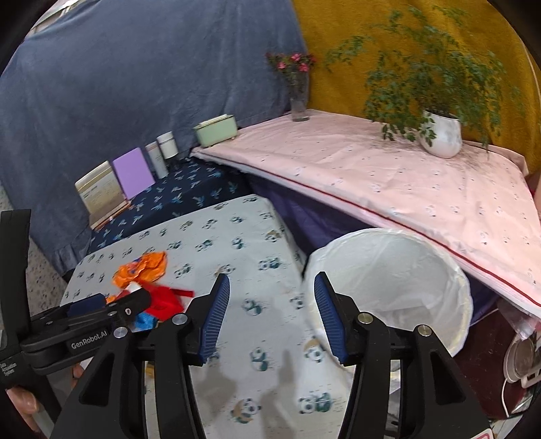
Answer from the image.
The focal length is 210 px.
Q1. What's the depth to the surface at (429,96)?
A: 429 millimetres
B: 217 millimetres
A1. A

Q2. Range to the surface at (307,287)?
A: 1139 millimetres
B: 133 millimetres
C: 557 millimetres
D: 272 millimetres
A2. D

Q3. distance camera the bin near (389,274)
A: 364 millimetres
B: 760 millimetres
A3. A

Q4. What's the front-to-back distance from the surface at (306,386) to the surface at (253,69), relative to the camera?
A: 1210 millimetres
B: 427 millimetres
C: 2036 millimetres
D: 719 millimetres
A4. D

